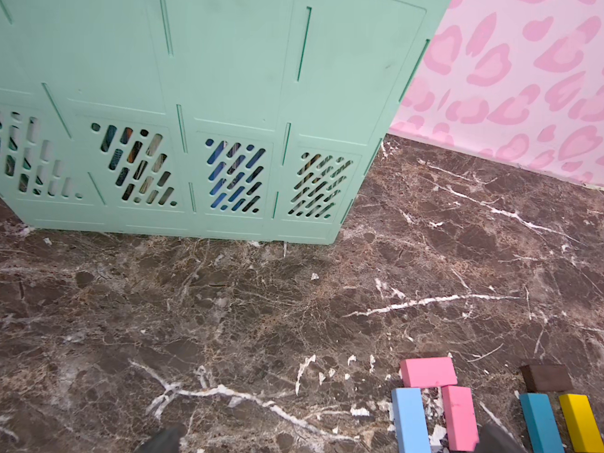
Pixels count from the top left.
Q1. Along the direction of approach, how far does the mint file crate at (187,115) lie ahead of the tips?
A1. 19 cm

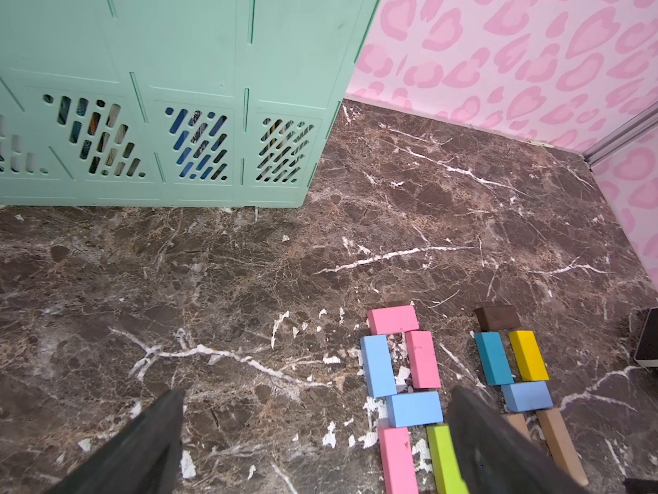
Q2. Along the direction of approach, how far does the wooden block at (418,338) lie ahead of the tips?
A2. 19 cm

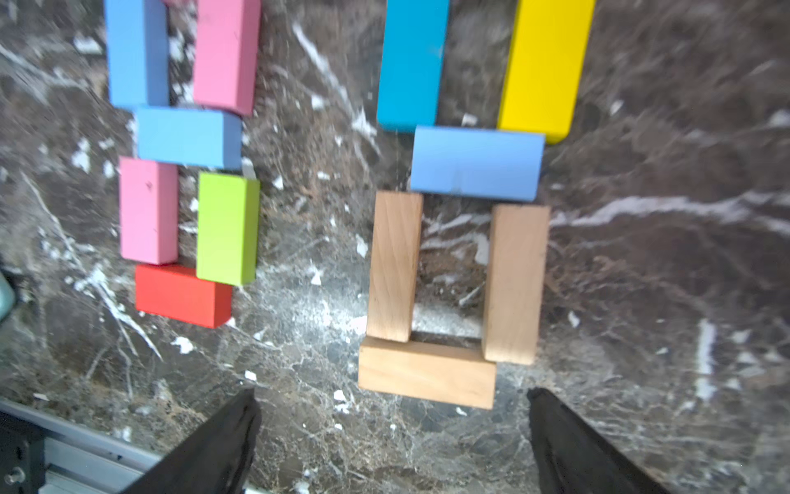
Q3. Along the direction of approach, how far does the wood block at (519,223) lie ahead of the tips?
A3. 6 cm

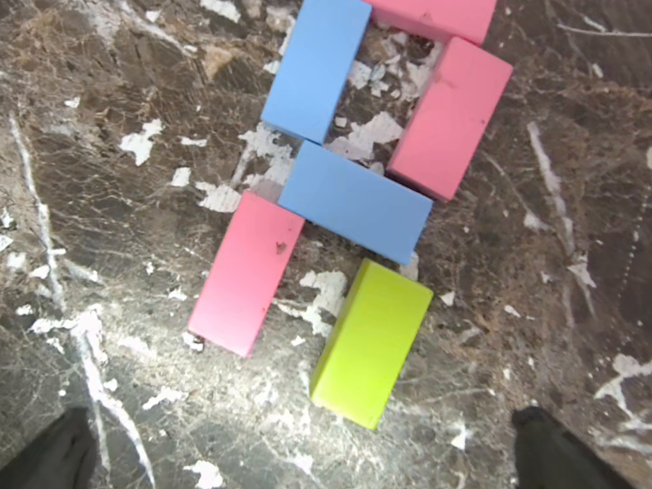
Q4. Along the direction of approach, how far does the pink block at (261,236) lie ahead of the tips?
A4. 9 cm

